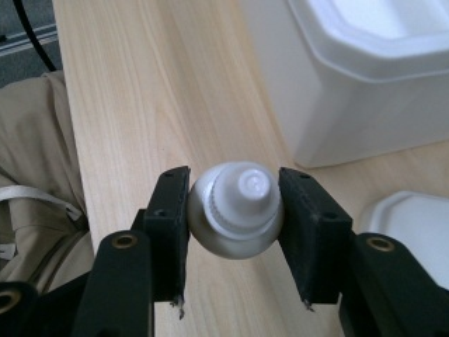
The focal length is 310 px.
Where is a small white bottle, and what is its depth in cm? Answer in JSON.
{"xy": [236, 211], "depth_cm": 8.3}
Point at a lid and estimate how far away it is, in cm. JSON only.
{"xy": [432, 232], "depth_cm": 16.8}
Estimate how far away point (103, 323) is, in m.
0.048
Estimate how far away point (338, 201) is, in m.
0.204
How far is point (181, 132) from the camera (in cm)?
23.5
